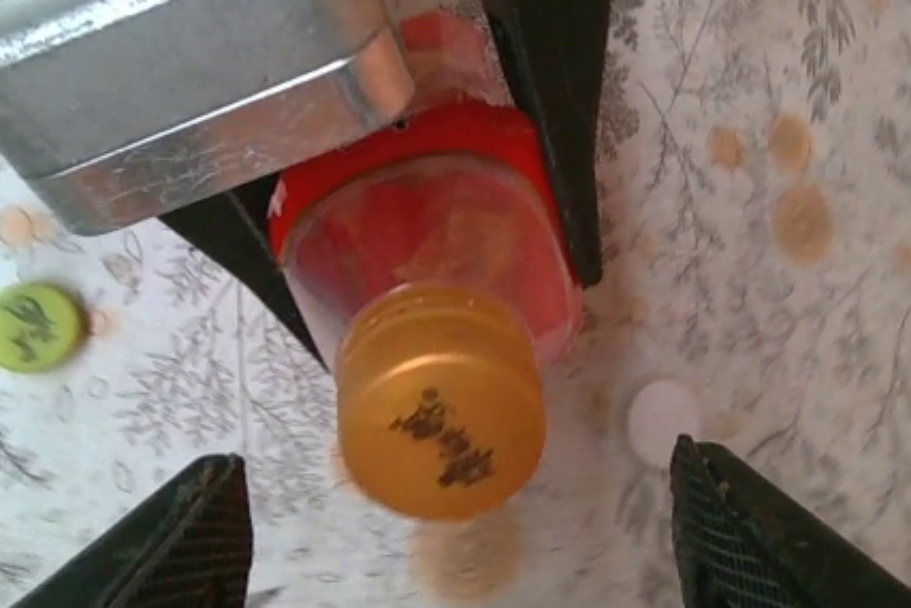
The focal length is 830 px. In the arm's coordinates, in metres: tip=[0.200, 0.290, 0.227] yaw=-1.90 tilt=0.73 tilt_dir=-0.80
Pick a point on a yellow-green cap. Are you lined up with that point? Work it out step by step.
Yellow-green cap: pixel (35, 318)
Going straight down, the gripper lands at: (402, 463)
Offset right in the image ~ -0.063 m
Offset up in the image ~ 0.027 m
Image right, in the arm's axes = (cos(yaw), sin(yaw)) = (cos(-1.90), sin(-1.90)) = (-0.323, -0.946)
Image up, in the arm's axes = (-sin(yaw), cos(yaw)) = (0.946, -0.323)
Move = offset right * image right + offset up * image up = -0.063 * (-0.323, -0.946) + 0.027 * (0.946, -0.323) = (0.046, 0.051) m
Goal = tip + move = (0.200, 0.290) + (0.046, 0.051) = (0.246, 0.341) m
Length of the move = sqrt(0.046**2 + 0.051**2) = 0.069 m
Lined up (within 0.02 m)? 0.069 >= 0.02, so no
